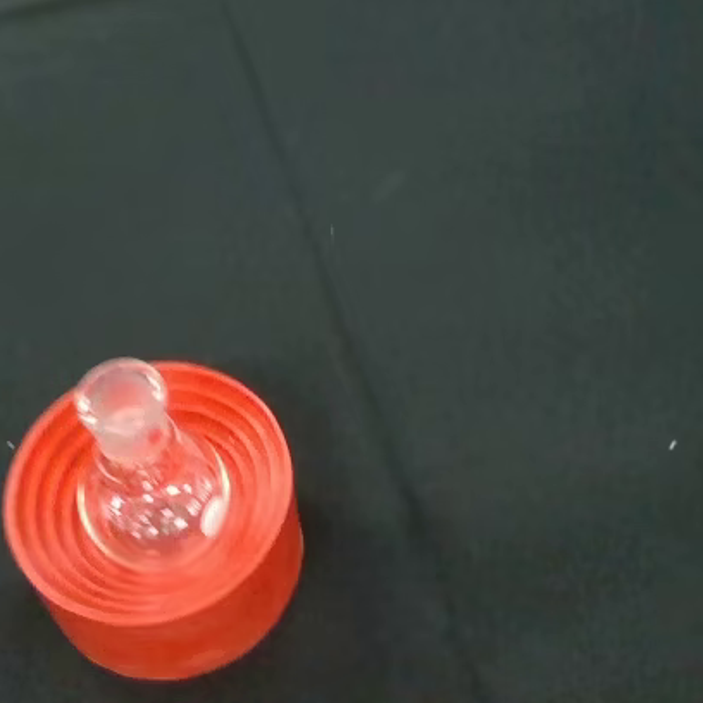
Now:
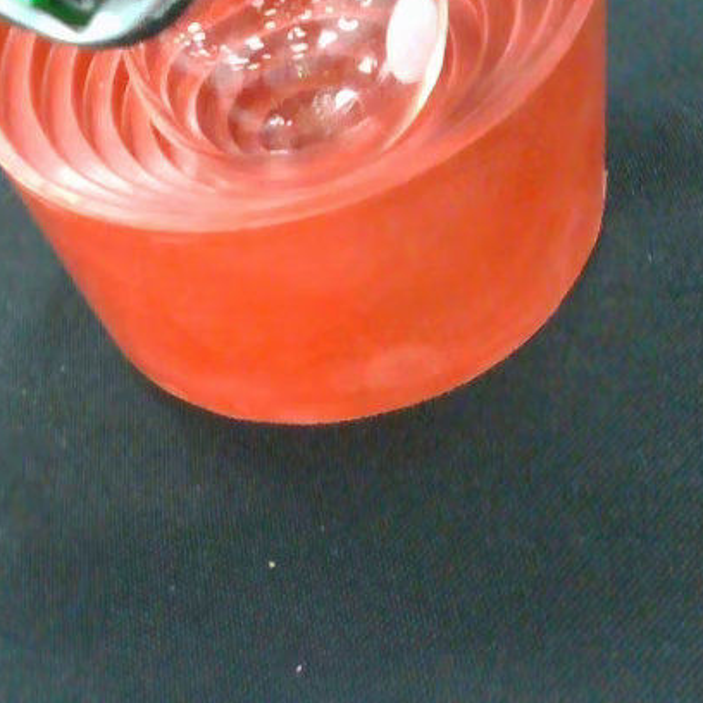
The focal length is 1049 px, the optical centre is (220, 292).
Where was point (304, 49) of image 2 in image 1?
[165, 523]
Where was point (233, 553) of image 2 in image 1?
out of view
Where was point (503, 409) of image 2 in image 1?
[253, 671]
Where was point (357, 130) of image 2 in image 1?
[189, 553]
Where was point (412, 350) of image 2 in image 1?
[212, 651]
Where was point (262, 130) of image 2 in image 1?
[146, 549]
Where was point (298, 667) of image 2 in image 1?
out of view
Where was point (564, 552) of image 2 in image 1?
out of view
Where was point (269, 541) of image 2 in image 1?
out of view
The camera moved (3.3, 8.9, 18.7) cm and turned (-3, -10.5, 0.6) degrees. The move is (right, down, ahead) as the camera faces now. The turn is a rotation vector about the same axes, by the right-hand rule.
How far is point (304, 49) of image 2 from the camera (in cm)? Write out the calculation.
Same point in image 1: (165, 523)
Lens distortion: small
Corrected for the turn = (165, 523) rotated by (3, 10.5, -0.6) degrees = (360, 467)
Parallax in y = 467 − 49 = 418 px
Pixels from centre = 467 − 292 = 175 px
Depth = (focal length × move down − pixels from centre × move ahead) ÷ parallax = (1049 × 8.9 − 175 × 18.7) ÷ 418 = (9336.1 − 3272.5) ÷ 418 = 6063.6 ÷ 418 = 14.5 cm
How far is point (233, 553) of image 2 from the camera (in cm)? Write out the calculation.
Same point in image 1: out of view, so can't triangulate
Depth ≈ 15.6 cm
